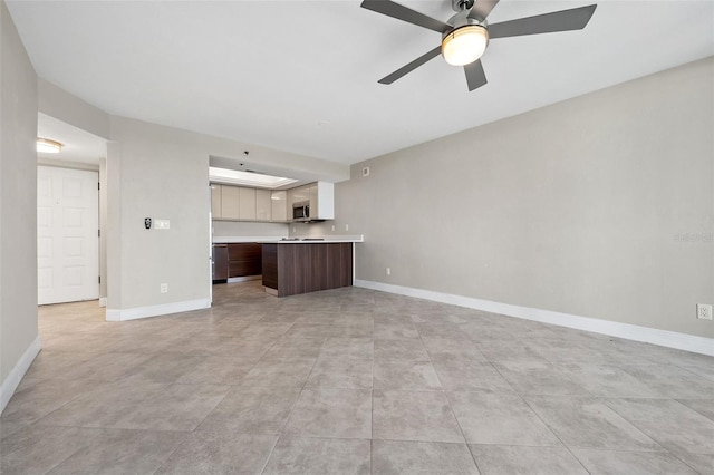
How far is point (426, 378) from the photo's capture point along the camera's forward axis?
1.97m

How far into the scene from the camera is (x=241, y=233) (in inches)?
278

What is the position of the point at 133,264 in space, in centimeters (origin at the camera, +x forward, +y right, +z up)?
(344, -282, -34)

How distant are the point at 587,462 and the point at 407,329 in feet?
6.10

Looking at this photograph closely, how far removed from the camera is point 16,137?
6.23ft

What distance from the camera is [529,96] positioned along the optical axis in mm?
2986

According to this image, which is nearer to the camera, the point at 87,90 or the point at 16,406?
the point at 16,406

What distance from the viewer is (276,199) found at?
7.19 meters

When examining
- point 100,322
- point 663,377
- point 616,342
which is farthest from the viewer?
point 100,322

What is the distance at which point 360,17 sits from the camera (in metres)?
1.87

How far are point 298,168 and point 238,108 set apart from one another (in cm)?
183

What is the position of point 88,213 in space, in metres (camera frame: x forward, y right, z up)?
(4.35, -4.27, 0.38)

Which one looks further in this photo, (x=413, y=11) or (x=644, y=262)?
(x=644, y=262)

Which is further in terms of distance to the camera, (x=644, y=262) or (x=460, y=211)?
(x=460, y=211)

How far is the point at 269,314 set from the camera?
3609mm

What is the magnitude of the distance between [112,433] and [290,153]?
14.0ft

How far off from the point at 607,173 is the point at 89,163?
691 centimetres

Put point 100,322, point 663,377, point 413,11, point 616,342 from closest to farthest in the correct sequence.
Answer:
point 413,11, point 663,377, point 616,342, point 100,322

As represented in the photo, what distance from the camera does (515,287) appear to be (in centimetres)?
347

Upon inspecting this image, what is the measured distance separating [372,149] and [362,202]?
3.82 ft

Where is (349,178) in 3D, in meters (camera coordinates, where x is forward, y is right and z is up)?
(5.88, -0.16, 1.26)

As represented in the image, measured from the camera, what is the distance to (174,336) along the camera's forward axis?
2.85m

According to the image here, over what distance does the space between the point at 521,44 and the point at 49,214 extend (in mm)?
6297
